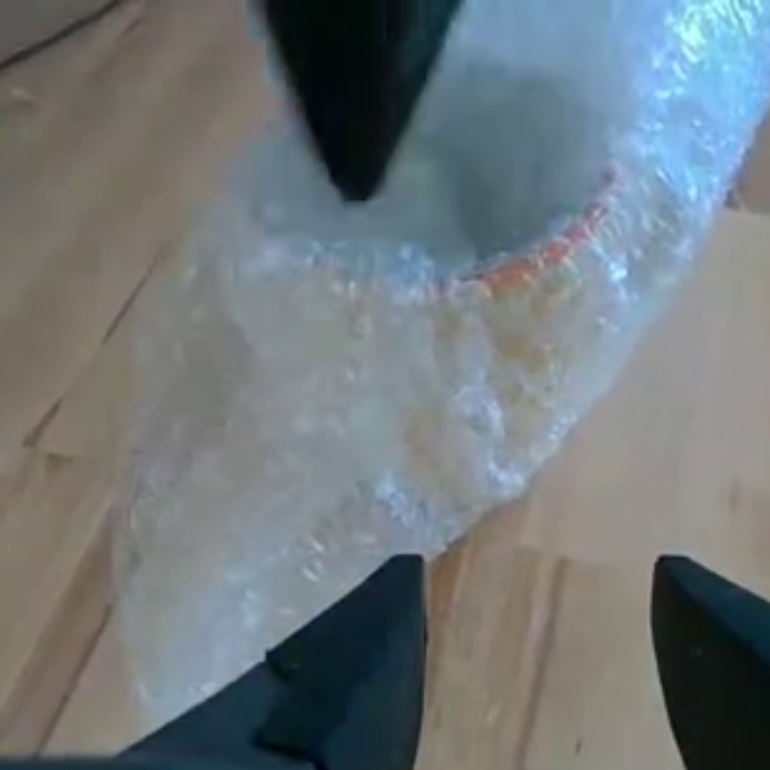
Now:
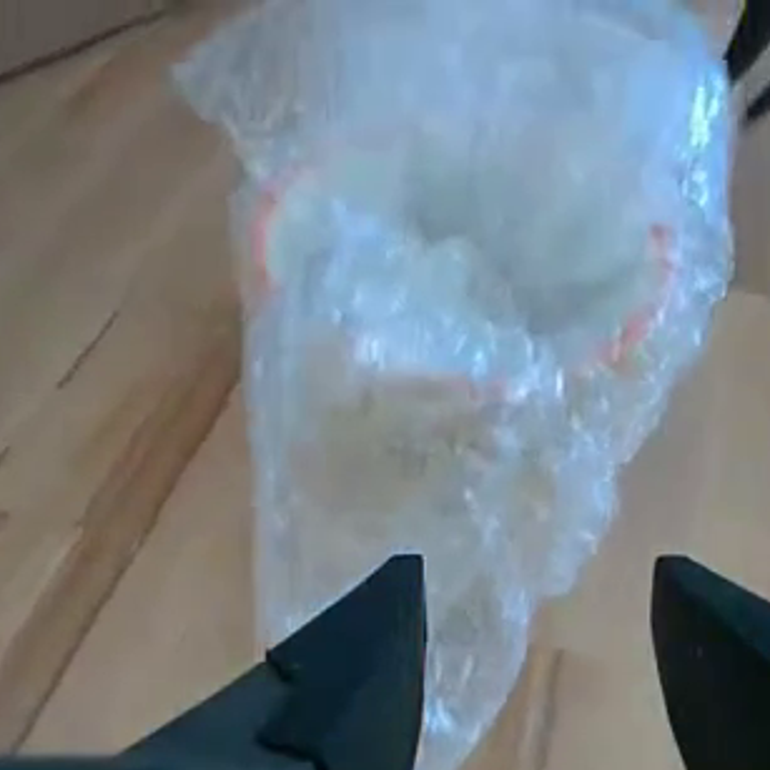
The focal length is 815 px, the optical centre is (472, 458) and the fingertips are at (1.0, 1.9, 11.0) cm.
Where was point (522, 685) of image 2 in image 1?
[527, 585]
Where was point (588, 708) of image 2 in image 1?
[591, 610]
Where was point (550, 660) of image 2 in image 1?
[554, 565]
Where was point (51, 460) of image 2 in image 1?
[101, 405]
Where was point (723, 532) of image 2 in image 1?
[718, 451]
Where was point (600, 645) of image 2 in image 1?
[602, 551]
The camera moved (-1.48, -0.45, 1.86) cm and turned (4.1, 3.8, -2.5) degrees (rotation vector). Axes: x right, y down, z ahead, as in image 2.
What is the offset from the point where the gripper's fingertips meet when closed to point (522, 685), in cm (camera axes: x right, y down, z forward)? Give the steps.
In image 1: (527, 585)
Lens distortion: small
Without the rotation = (527, 585) rotated by (-4.1, -3.8, 2.5) degrees = (466, 646)
Shift in x = 466 - 522 = -56 px
Pixels from centre = 466 - 472 = -6 px
Depth = (focal length × move right - pixels from centre × move ahead) / shift = (815 × (-1.48) - (-6) × 1.86) / (-56) = (-1206.2 - (-11.16)) / (-56) = -1195.04 / (-56) = 21.3 cm
Right of the camera = (x - centre x) × depth / focal length = (522 - 472) × 21.3 / 815 = 1.3 cm
Down from the camera = (y - centre y) × depth / focal length = (685 - 458) × 21.3 / 815 = 5.9 cm
From the fingertips = (right, down, depth) - fingertips = (1.3, 5.9, 21.3) - (1.0, 1.9, 11.0) = (0.3, 4.0, 10.3) cm
Is that point where the fingertips would close? no
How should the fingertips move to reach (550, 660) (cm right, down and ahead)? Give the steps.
In image 1: (554, 565)
Lens distortion: small
Without the rotation = (554, 565) rotated by (-4.1, -3.8, 2.5) degrees = (494, 627)
Shift in x = 494 - 550 = -56 px
Pixels from centre = 494 - 472 = 22 px
Depth = (focal length × move right - pixels from centre × move ahead) / shift = (815 × (-1.48) - 22 × 1.86) / (-56) = (-1206.2 - 40.92) / (-56) = -1247.12 / (-56) = 22.3 cm
Right of the camera = (x - centre x) × depth / focal length = (550 - 472) × 22.3 / 815 = 2.1 cm
Down from the camera = (y - centre y) × depth / focal length = (660 - 458) × 22.3 / 815 = 5.5 cm
From the fingertips = (right, down, depth) - fingertips = (2.1, 5.5, 22.3) - (1.0, 1.9, 11.0) = (1.1, 3.6, 11.3) cm
Is that point where the fingertips would close? no
